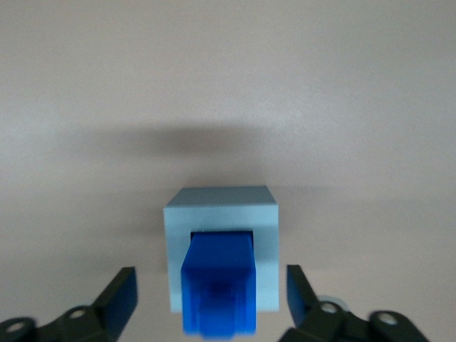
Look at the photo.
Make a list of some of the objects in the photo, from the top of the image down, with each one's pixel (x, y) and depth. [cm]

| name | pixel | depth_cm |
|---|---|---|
| light blue square block | [255, 209] | 22.2 |
| blue plastic block | [218, 273] | 16.4 |

